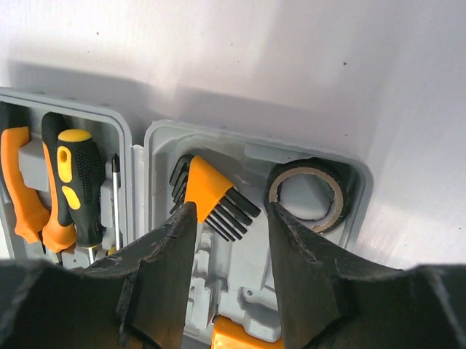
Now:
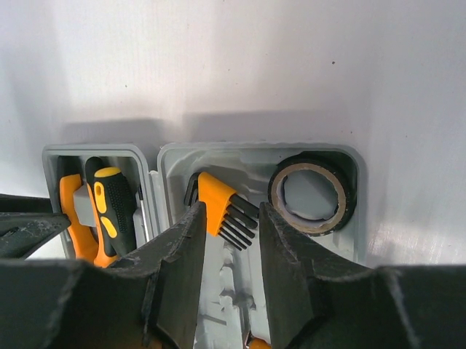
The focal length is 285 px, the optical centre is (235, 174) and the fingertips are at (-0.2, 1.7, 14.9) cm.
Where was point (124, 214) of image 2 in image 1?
[91, 185]
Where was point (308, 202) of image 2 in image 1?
[303, 203]
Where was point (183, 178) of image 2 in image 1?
[168, 155]
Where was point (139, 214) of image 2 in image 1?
[109, 187]
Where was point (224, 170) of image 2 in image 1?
[218, 156]
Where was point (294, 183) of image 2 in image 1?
[293, 183]
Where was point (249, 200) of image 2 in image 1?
[241, 192]
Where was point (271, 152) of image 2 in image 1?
[281, 152]
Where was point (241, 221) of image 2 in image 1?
[231, 212]
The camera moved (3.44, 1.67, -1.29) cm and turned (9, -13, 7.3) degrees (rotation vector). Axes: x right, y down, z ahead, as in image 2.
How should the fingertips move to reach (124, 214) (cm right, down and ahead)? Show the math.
Same point in image 1: (91, 185)
Lens distortion: small
Without the rotation = (91, 185) rotated by (-9, 13, -7.3) degrees = (168, 241)
Parallax in x = 168 - 124 = 44 px
Pixels from centre = 168 - 235 = -67 px
Depth = (focal length * move right - pixels from centre * move ahead) / parallax = (285 * 3.44 - (-67) * (-1.29)) / 44 = (980.4 - 86.43) / 44 = 893.97 / 44 = 20.3 cm
Right of the camera = (x - centre x) * depth / focal length = (124 - 235) * 20.3 / 285 = -7.9 cm
Down from the camera = (y - centre y) * depth / focal length = (214 - 174) * 20.3 / 285 = 2.8 cm
From the fingertips = (right, down, depth) - fingertips = (-7.9, 2.8, 20.3) - (-0.2, 1.7, 14.9) = (-7.7, 1.1, 5.4) cm
Would closing now pinch that exact spot? no
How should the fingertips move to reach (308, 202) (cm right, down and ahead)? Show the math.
Same point in image 1: (303, 203)
Lens distortion: small
Without the rotation = (303, 203) rotated by (-9, 13, -7.3) degrees = (386, 240)
Parallax in x = 386 - 308 = 78 px
Pixels from centre = 386 - 235 = 151 px
Depth = (focal length * move right - pixels from centre * move ahead) / parallax = (285 * 3.44 - 151 * (-1.29)) / 78 = (980.4 - (-194.79)) / 78 = 1175.19 / 78 = 15.1 cm
Right of the camera = (x - centre x) * depth / focal length = (308 - 235) * 15.1 / 285 = 3.9 cm
Down from the camera = (y - centre y) * depth / focal length = (202 - 174) * 15.1 / 285 = 1.5 cm
From the fingertips = (right, down, depth) - fingertips = (3.9, 1.5, 15.1) - (-0.2, 1.7, 14.9) = (4.1, -0.2, 0.2) cm
Would closing now pinch that exact spot? maybe
